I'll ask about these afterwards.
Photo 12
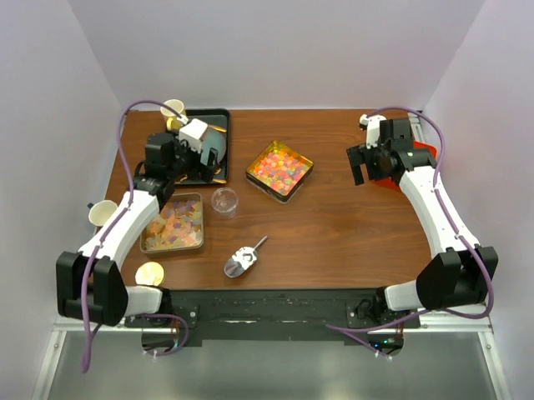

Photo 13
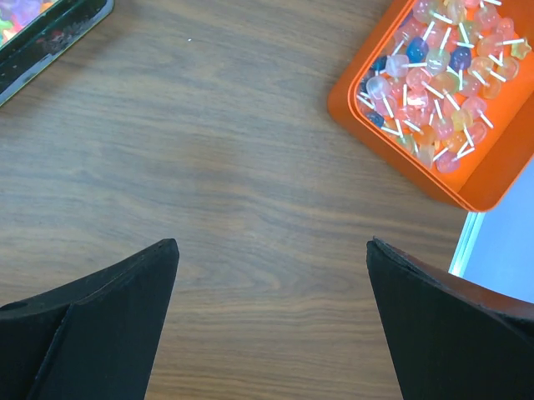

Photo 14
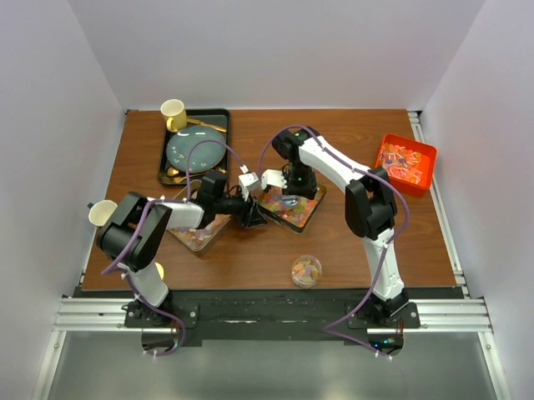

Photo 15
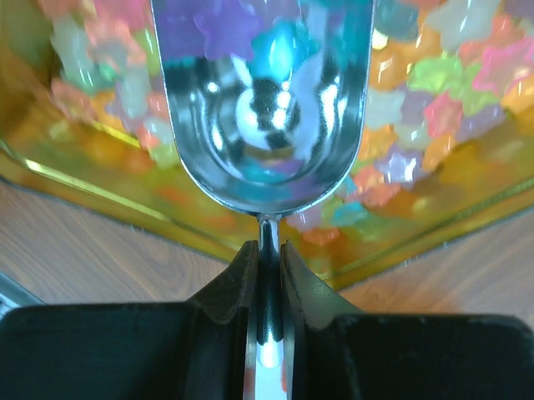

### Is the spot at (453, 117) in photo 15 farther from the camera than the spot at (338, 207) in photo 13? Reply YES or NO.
NO.

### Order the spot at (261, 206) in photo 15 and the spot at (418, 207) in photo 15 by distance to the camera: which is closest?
The spot at (261, 206) in photo 15.

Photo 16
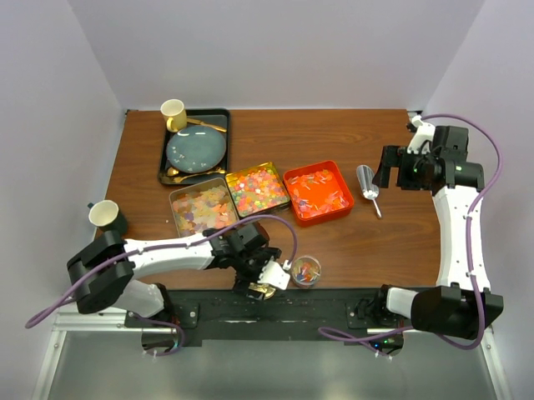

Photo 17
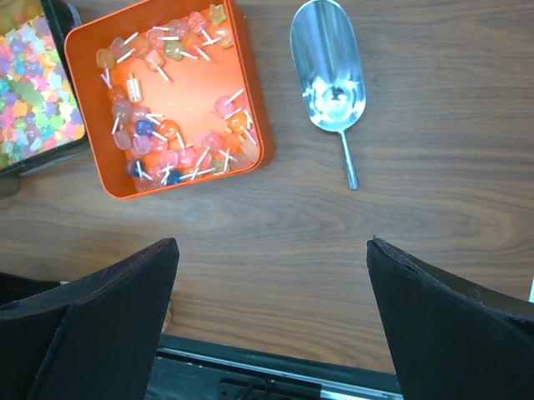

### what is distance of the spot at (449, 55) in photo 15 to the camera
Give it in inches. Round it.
5 inches.

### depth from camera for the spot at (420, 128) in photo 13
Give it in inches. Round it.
13 inches.

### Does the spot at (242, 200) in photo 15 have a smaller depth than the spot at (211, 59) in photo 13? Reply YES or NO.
YES.

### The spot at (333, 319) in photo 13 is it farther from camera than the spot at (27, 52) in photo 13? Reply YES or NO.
YES.

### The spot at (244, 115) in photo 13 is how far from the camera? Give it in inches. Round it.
12 inches.

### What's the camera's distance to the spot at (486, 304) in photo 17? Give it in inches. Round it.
3 inches.

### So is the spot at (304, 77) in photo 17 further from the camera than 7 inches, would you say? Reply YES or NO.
YES.

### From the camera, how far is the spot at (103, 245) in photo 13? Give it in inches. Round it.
12 inches.

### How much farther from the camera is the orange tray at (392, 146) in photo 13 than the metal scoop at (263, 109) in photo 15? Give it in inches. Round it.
7 inches.

